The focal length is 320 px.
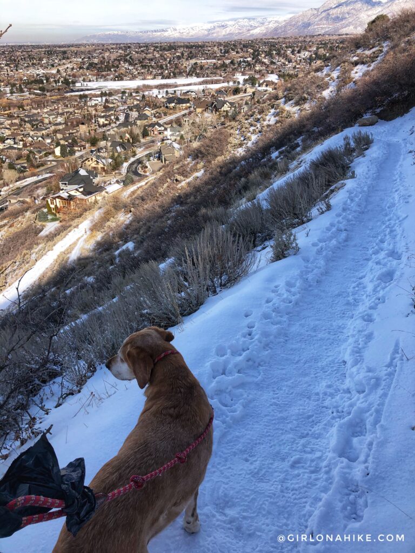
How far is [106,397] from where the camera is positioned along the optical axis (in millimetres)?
3543

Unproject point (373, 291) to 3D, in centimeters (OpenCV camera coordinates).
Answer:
(224, 21, 432)

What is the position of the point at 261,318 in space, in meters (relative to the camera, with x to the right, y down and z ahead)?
(0.67, 0.53, 3.97)

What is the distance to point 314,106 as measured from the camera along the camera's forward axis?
2288 centimetres

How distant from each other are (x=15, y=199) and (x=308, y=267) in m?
52.1

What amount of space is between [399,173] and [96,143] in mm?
70831

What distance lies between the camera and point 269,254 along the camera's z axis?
620 centimetres

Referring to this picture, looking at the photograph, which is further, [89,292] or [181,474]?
[89,292]

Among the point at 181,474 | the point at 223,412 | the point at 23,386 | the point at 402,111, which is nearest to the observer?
the point at 181,474

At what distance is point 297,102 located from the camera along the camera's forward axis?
88.0 ft

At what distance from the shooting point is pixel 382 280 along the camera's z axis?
14.8 feet

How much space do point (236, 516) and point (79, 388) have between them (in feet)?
9.25

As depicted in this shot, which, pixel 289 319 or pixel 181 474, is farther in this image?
pixel 289 319

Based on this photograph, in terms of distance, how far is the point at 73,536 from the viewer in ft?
4.17

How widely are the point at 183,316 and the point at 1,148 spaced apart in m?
84.4

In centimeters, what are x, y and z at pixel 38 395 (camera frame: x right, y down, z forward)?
(-237, 167, 449)

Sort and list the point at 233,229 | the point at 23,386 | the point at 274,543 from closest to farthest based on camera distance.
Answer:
the point at 274,543
the point at 23,386
the point at 233,229

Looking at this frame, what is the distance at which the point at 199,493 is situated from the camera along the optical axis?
228 cm

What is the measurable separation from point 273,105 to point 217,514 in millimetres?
34184

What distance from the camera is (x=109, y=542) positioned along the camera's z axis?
1.28 m

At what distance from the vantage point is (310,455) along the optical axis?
96.5 inches

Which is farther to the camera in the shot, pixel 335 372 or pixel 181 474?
pixel 335 372

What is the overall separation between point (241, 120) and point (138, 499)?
119 ft
